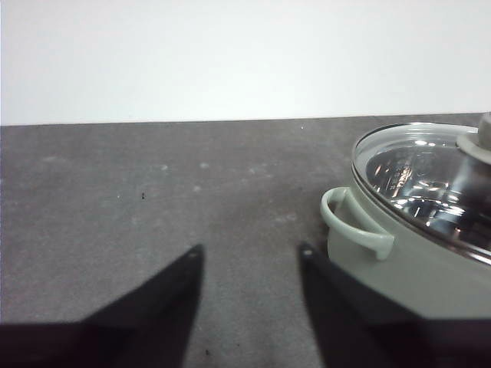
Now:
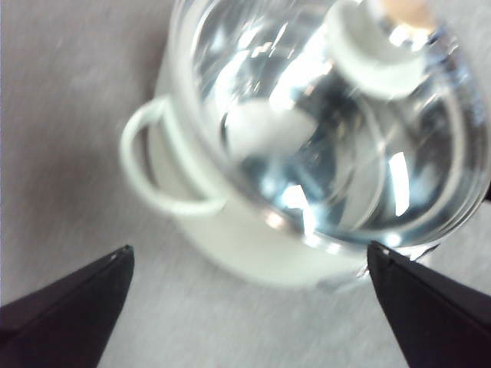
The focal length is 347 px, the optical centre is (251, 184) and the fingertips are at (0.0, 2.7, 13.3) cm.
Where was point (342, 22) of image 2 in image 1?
[472, 142]
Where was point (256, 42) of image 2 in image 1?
[412, 195]
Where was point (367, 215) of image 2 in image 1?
out of view
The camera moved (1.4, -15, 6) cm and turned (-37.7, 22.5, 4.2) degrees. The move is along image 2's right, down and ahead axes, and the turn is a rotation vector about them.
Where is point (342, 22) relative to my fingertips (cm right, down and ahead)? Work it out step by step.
In image 1: (472, 142)
Lens distortion: small
With the camera's turn undone = (472, 142) rotated by (37.7, -22.5, -4.2) degrees = (339, -138)
Shift in y = -138 - 22 = -160 px
Pixels from centre = -138 - 184 = -322 px
Depth = (focal length * move down - pixels from centre * move ahead) / shift = (347 * (-15) - (-322) * 6) / (-160) = (-5205 - (-1932)) / (-160) = -3273 / (-160) = 20.5 cm
Right of the camera = (x - centre x) * depth / focal length = (342 - 251) * 20.5 / 347 = 5.4 cm
Down from the camera = (y - centre y) * depth / focal length = (22 - 184) * 20.5 / 347 = -9.6 cm
Offset = (right, down, depth) - fingertips = (5.4, -9.6, 20.5) - (0.0, 2.7, 13.3) = (5.4, -12.3, 7.2) cm
Would closing now pinch that exact spot? no
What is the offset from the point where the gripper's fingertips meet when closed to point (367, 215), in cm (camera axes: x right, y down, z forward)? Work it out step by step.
In image 1: out of view, so can't triangulate
Estimated depth ≈ 30.5 cm
Right of the camera = (x - centre x) * depth / focal length = (367 - 251) * 30.5 / 347 = 10.2 cm
Down from the camera = (y - centre y) * depth / focal length = (215 - 184) * 30.5 / 347 = 2.7 cm
Offset = (right, down, depth) - fingertips = (10.2, 2.7, 30.5) - (0.0, 2.7, 13.3) = (10.2, 0.0, 17.2) cm
Would closing now pinch that exact spot? no
